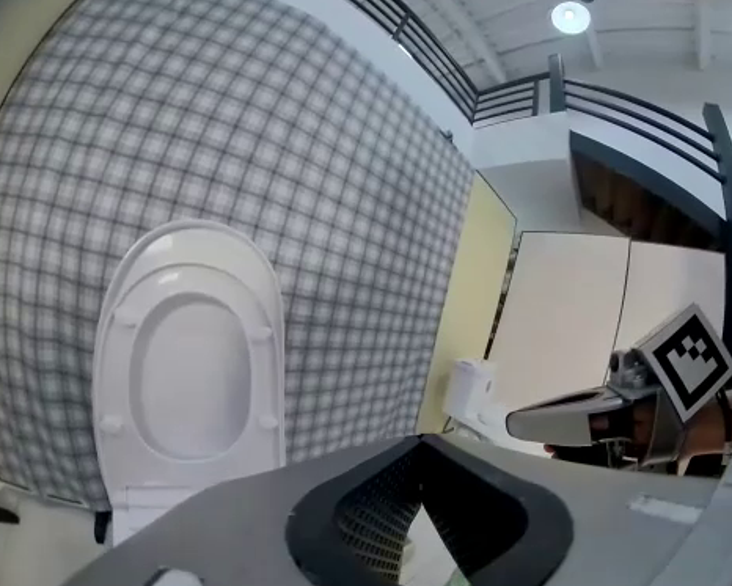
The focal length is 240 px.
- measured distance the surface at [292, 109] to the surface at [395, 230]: 0.55 metres
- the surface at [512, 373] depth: 1.50 metres
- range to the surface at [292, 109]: 0.63 metres
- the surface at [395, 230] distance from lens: 0.94 metres
